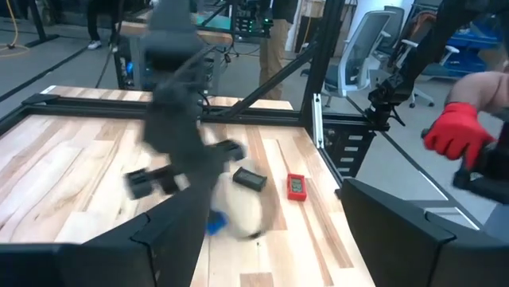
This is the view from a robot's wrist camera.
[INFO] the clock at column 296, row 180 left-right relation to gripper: right
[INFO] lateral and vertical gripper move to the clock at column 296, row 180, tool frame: 7.3 cm to the right and 20.0 cm down
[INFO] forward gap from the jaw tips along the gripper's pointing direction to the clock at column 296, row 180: 39.4 cm
